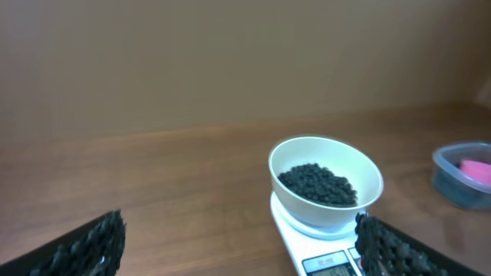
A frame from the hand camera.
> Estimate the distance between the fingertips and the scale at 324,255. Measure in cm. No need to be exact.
30 cm
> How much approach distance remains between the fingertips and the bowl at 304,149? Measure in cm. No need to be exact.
33 cm
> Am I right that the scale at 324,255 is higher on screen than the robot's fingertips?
no
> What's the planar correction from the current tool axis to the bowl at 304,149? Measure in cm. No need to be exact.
10 cm right and 15 cm down
